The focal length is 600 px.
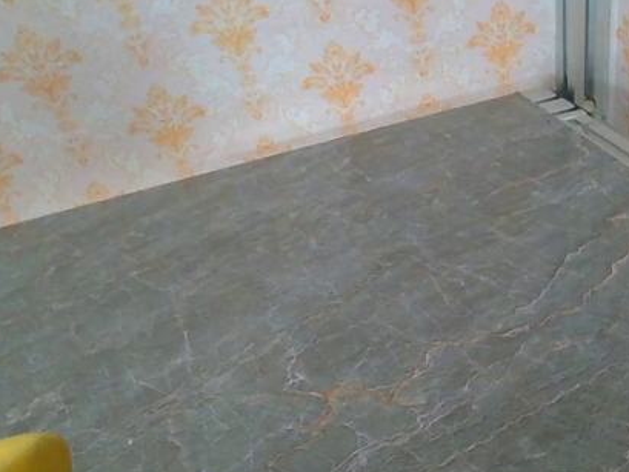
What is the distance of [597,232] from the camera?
30.4 centimetres

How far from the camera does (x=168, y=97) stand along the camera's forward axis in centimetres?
48.0

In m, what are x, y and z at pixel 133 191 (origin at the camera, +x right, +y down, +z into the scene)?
(-0.137, -0.034, 0.473)

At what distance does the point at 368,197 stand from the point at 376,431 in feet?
0.61

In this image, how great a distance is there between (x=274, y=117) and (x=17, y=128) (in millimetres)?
193

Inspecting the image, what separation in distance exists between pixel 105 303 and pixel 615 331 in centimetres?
26.8

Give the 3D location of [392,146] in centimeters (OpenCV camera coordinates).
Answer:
(5.9, -6.6, 44.5)

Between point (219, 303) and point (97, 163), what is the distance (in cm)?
22.8

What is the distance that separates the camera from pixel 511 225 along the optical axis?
1.077 feet

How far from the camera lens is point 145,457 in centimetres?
24.8

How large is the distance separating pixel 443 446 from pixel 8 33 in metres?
0.41

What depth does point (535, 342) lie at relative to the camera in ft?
0.82

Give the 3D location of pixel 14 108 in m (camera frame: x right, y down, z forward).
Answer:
(-0.222, -0.095, 0.468)

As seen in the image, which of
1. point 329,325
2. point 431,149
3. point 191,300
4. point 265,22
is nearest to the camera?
point 329,325

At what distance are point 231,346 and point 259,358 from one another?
1.9 cm

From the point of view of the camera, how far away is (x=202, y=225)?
406 mm

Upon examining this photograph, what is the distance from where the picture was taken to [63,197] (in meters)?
0.51

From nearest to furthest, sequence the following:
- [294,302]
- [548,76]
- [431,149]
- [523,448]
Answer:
[523,448]
[294,302]
[431,149]
[548,76]

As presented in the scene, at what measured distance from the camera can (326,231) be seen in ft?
1.20

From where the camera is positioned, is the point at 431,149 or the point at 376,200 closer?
the point at 376,200

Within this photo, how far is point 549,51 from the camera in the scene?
0.51m

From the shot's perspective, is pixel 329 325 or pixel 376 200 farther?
pixel 376 200

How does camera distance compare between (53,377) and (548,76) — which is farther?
(548,76)
